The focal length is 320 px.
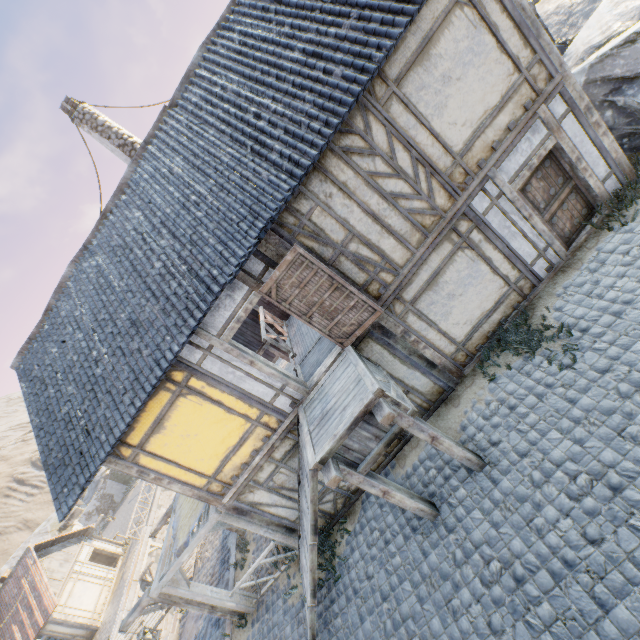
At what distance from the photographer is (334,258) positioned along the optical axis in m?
6.25

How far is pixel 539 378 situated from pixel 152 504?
2974 cm

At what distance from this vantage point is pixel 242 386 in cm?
681

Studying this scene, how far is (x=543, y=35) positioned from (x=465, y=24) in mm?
1571

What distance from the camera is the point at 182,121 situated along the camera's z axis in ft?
22.7

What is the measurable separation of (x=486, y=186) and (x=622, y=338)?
3649 millimetres

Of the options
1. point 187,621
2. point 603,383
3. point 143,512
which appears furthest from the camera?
point 143,512

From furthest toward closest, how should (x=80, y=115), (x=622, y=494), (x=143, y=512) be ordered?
(x=143, y=512)
(x=80, y=115)
(x=622, y=494)

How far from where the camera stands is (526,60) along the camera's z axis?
5.76m

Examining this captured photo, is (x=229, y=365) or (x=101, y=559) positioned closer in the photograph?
(x=229, y=365)

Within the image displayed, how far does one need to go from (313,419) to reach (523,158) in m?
6.64

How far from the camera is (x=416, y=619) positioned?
576 cm

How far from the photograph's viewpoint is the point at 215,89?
21.9 ft

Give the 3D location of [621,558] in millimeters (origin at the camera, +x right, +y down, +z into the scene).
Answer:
(3953, 3127, 4195)

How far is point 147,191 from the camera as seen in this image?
7062mm

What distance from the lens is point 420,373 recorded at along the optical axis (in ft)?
24.7

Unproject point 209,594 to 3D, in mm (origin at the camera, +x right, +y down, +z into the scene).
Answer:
(-3057, 7593, 8852)

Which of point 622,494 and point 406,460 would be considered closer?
point 622,494

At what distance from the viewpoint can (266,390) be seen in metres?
6.95

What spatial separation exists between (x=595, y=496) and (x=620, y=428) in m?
1.10

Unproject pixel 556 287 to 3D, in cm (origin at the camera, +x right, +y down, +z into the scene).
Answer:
(526, -72, 712)

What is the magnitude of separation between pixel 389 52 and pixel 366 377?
5.09 metres

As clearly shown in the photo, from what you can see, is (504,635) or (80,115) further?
(80,115)
